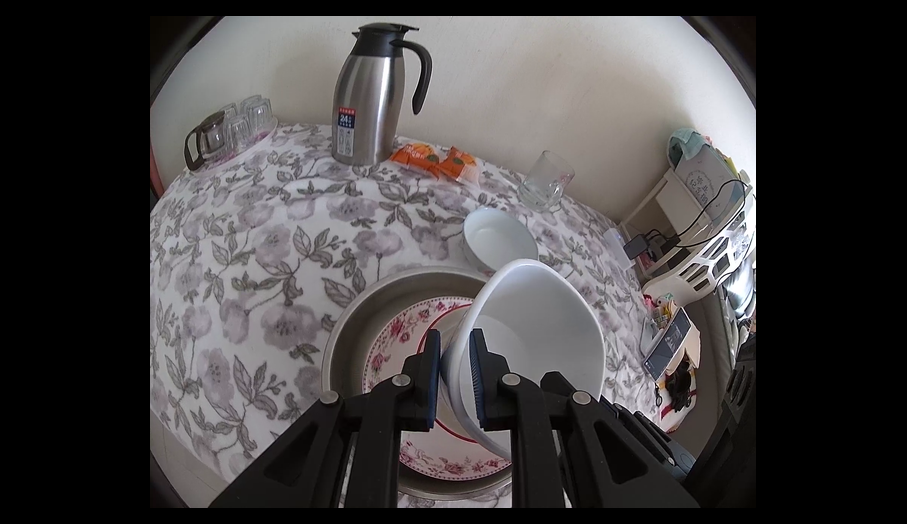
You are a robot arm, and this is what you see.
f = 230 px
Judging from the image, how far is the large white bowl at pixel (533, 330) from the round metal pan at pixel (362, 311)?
approx 15.0 cm
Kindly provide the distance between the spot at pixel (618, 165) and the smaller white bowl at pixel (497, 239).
Approximately 50.4 cm.
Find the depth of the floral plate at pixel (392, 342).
The depth is 20.7 cm.
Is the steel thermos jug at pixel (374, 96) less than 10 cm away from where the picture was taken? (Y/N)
N
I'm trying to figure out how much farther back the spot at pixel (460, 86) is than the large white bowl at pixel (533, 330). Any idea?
By about 21.6 cm.
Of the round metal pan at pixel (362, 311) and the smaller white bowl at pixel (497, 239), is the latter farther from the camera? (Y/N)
Y
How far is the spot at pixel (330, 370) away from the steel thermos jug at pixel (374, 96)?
38.0 cm or so.
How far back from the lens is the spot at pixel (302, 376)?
Roughly 19.1 cm from the viewpoint.
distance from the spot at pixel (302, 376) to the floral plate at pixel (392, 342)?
Just about 11.3 cm.
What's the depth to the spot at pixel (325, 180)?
It's 32.4 cm away.
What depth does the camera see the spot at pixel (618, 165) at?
Maybe 47.9 cm.
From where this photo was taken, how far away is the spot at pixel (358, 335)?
I'd estimate 19.7 cm.
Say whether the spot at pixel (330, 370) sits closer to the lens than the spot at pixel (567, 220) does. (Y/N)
Y
